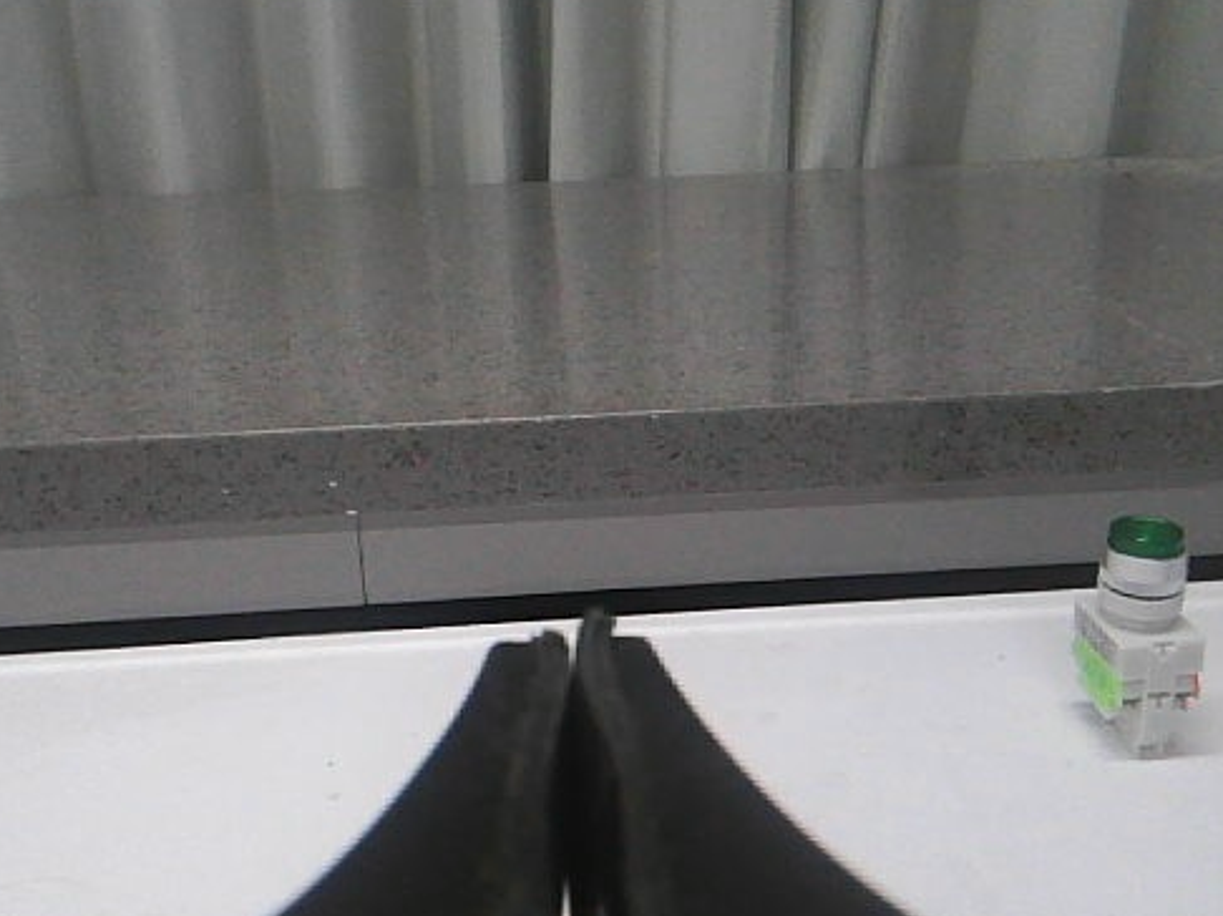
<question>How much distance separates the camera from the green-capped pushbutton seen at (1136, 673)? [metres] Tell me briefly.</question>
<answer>Measured from the camera, the green-capped pushbutton seen at (1136, 673) is 0.423 m away.</answer>
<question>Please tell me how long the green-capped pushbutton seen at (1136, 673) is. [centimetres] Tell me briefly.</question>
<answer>The estimated length of the green-capped pushbutton seen at (1136, 673) is 8.4 cm.</answer>
